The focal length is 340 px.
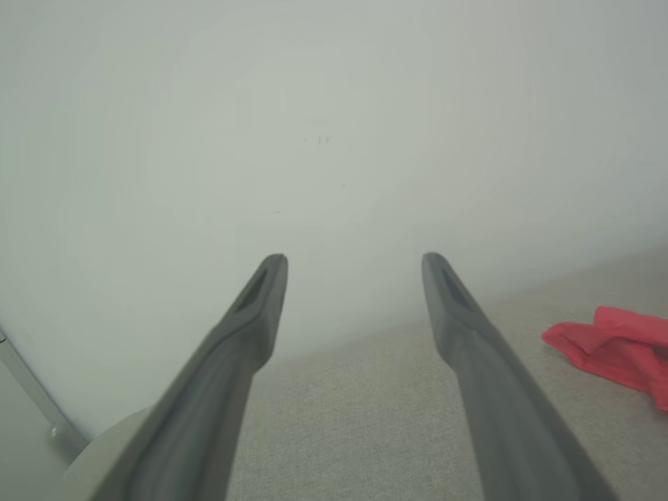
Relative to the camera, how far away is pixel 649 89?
19.88 inches

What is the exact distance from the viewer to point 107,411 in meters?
0.719

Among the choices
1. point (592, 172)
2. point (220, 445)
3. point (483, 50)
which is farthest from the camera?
point (592, 172)

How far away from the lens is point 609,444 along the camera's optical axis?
0.701 ft

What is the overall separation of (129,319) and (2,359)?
0.244 m

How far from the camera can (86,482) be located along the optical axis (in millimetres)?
372

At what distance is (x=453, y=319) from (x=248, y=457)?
1.048ft

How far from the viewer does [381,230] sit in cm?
58.5

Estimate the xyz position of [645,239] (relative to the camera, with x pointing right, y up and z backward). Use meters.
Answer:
(0.608, 0.021, -0.589)

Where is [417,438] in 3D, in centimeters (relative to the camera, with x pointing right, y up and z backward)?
(6.9, -15.5, -27.6)

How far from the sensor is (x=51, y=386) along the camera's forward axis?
27.63 inches

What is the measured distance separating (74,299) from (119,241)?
14.7 centimetres

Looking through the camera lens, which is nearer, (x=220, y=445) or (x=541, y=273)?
(x=220, y=445)

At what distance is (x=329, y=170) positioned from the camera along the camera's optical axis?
1.818 ft

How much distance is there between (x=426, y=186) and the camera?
0.559 metres

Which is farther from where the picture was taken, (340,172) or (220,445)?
(340,172)

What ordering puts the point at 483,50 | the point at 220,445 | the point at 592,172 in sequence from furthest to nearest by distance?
the point at 592,172 → the point at 483,50 → the point at 220,445

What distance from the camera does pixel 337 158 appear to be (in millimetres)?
548

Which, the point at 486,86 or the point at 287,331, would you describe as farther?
the point at 287,331

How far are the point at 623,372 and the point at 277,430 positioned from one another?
314 mm

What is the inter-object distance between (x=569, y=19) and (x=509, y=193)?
289mm

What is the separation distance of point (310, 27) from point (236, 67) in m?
0.125

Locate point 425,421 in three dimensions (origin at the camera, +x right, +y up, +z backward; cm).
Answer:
(7.9, -14.7, -28.8)
